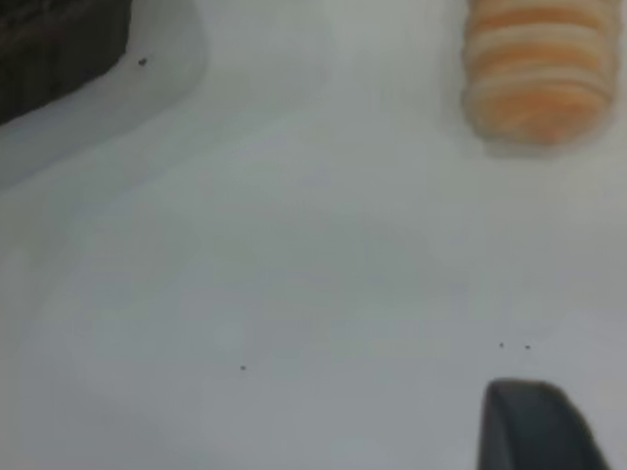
Query: Could you estimate how far point (x=380, y=69) is from the camera? (Unit: millimetres)
Result: 523
Query: Estimate, in the real 3D scene, the distance from point (x=73, y=211) to point (x=568, y=191). (Unit: millimetres)
Result: 219
Query: Along the viewing direction, how far away is point (x=568, y=191)? (Unit: millimetres)
Result: 483
Query: I want to know how far point (x=478, y=210) is from the camera. (Unit: millimetres)
Result: 485
Query: Give the 3D distance separating point (x=380, y=69) and point (x=320, y=396). (Unit: millimetres)
Result: 159
Query: Guess how far point (x=320, y=396) is from the lens. (Unit: millimetres)
Result: 458
Query: what is distance between point (x=478, y=210) and point (x=455, y=215)
(Unit: millimetres)
Result: 9
